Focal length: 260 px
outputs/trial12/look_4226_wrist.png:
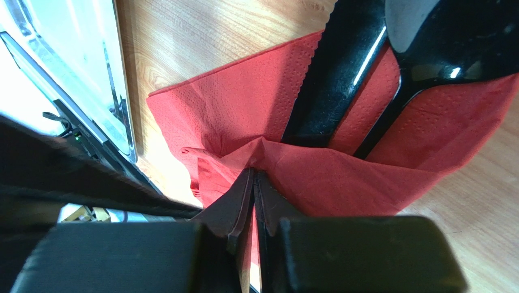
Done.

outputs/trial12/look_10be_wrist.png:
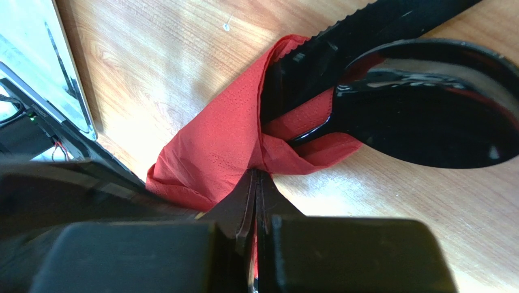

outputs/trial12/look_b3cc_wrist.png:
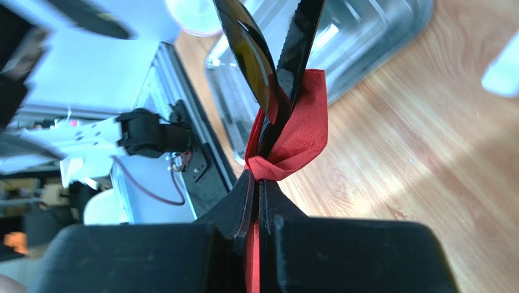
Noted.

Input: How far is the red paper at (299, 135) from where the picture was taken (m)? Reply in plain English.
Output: Measured from the camera, the red paper at (299, 135) is 0.132 metres away.
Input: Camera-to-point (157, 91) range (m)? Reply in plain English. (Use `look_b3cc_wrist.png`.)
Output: The depth of point (157, 91) is 0.733 metres.
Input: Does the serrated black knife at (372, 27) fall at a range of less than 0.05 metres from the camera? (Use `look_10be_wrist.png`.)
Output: no
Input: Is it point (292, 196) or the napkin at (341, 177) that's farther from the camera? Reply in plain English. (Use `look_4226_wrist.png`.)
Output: Between the napkin at (341, 177) and point (292, 196), the one that lies farther from the camera is point (292, 196).
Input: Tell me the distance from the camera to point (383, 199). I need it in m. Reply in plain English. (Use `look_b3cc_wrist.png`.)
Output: The picture puts point (383, 199) at a depth of 0.300 metres.
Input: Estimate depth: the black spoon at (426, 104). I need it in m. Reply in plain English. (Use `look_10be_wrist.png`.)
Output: The distance from the camera to the black spoon at (426, 104) is 0.071 metres.
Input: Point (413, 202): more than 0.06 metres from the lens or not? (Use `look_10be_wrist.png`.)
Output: yes
